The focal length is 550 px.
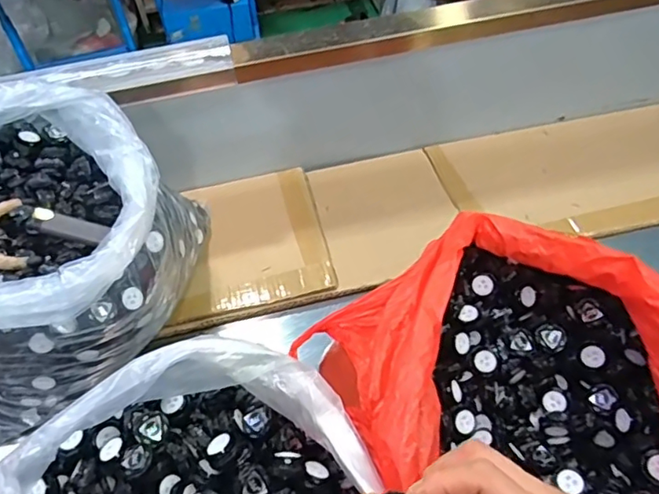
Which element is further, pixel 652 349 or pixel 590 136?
pixel 590 136

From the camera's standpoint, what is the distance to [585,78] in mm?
940

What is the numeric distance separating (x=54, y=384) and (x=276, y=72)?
418 mm

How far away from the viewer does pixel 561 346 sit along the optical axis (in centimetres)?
55.1

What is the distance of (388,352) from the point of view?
46.1 centimetres

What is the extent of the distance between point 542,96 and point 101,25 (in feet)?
6.175

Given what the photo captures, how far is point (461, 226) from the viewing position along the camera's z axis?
1.789ft

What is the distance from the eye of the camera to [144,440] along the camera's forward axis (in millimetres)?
427

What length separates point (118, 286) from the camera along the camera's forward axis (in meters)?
0.472

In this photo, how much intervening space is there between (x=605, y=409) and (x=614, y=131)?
0.499m

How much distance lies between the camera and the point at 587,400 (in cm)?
54.0

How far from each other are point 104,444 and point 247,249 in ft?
1.061

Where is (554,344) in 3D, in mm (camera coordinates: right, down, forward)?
(215, 94, 551)

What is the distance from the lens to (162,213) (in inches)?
21.41

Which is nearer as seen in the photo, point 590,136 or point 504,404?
point 504,404

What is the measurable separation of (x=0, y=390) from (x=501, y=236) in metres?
0.502

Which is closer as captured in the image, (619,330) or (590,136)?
(619,330)

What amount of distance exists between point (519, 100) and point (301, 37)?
0.483 meters

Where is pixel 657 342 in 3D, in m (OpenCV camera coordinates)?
(0.274, 0.080, 0.485)

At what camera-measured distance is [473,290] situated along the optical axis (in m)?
0.577

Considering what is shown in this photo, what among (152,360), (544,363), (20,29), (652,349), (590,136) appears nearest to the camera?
(152,360)

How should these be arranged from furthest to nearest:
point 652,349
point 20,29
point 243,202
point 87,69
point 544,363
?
point 20,29 → point 243,202 → point 87,69 → point 544,363 → point 652,349

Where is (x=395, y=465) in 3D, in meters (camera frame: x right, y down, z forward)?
(0.045, 0.154, 0.398)
